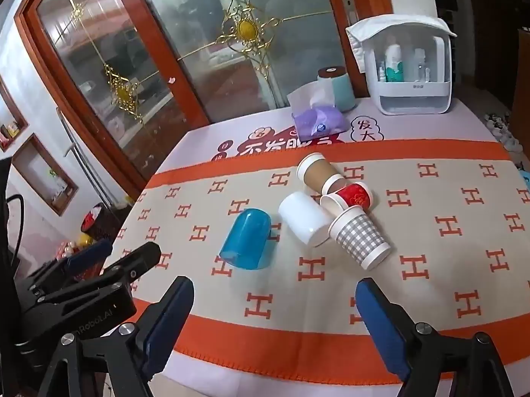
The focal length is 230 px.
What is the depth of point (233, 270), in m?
0.442
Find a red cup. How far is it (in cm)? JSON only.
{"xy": [356, 194], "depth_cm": 39.0}
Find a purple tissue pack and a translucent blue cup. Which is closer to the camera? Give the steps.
Purple tissue pack: at (318, 122), depth ≈ 59.3 cm
Translucent blue cup: at (242, 250), depth ≈ 40.3 cm
Depths: 40.3 < 59.3
Closer to the camera: translucent blue cup
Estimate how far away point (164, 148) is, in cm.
142.2
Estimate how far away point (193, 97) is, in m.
0.847
